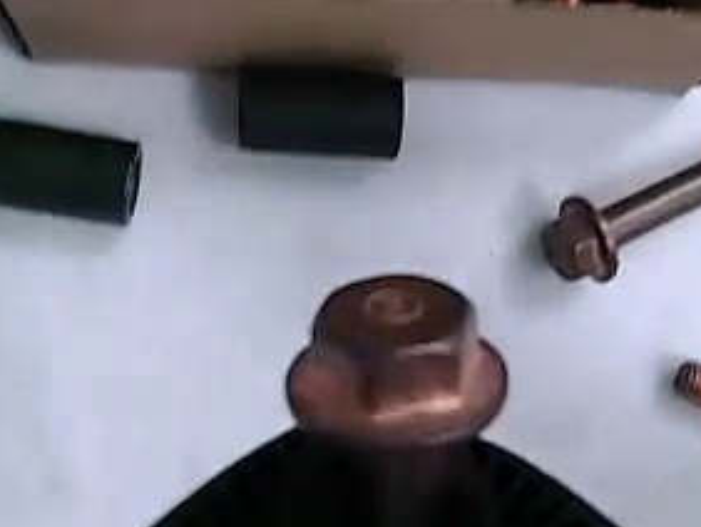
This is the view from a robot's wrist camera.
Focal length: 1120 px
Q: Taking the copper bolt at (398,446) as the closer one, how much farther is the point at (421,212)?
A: The gap is 14.2 centimeters.
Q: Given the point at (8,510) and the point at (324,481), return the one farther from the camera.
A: the point at (8,510)
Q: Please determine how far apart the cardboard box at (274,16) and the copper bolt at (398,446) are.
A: It's about 13.5 centimeters.
